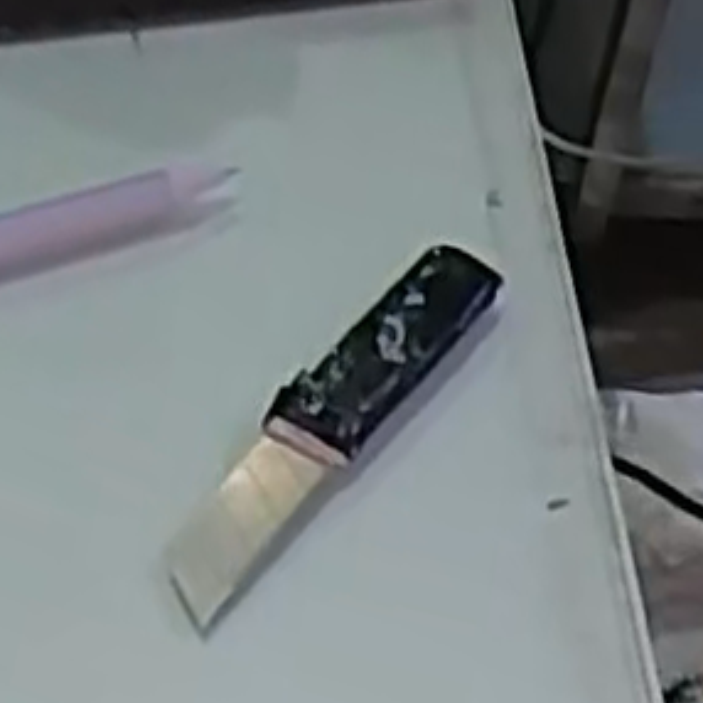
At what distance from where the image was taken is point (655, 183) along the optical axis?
1.52 meters

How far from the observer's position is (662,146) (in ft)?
5.00

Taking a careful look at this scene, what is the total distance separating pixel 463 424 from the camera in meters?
0.42

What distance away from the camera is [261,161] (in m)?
0.46

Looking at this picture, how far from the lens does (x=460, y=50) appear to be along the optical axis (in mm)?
507

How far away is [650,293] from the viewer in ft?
5.31

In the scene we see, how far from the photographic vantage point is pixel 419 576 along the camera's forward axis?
1.255 feet

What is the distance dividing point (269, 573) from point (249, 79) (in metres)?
0.16

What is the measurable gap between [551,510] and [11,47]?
197 mm

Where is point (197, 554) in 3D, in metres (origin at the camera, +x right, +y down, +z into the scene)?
(-0.033, 0.043, 0.378)

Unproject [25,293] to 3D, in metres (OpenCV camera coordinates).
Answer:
(-0.077, -0.014, 0.425)

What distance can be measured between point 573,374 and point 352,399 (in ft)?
0.19

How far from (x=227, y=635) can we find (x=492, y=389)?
0.317ft

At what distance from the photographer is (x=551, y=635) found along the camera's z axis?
377 millimetres

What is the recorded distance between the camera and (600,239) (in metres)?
1.55

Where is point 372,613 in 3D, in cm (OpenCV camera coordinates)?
(0.4, 5.5, 37.5)
